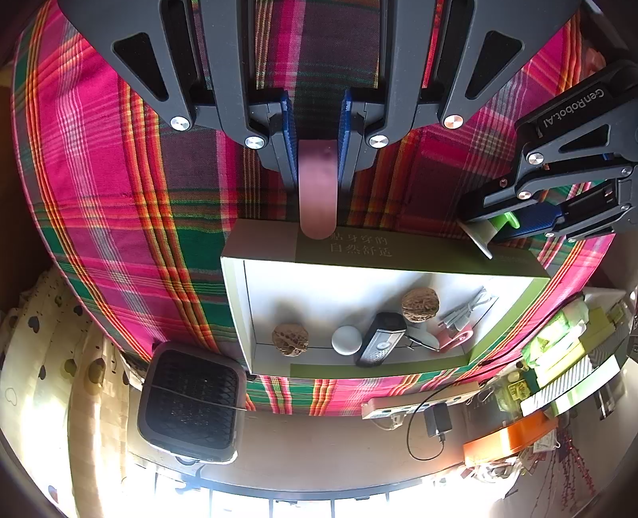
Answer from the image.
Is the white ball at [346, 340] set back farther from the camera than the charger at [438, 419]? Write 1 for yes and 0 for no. 0
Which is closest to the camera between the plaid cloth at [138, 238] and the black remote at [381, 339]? The plaid cloth.
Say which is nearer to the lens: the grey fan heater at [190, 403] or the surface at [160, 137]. The surface at [160, 137].
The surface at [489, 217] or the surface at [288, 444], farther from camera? The surface at [288, 444].
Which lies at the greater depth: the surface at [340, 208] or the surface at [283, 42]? The surface at [340, 208].
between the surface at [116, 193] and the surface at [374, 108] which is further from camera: The surface at [116, 193].
